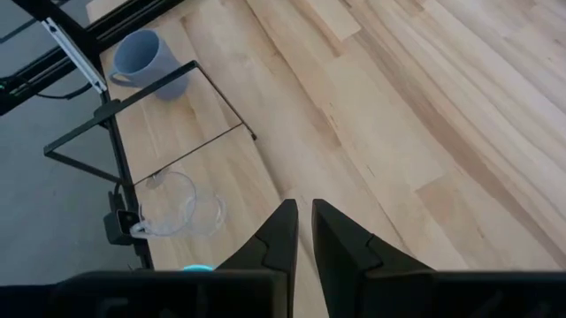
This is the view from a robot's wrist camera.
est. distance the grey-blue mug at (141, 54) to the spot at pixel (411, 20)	46.2 cm
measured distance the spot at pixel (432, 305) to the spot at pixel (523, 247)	39.6 cm
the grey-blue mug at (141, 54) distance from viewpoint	50.0 cm
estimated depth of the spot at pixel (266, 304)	3.8 cm
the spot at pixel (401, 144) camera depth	40.2 cm
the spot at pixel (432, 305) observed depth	4.0 cm
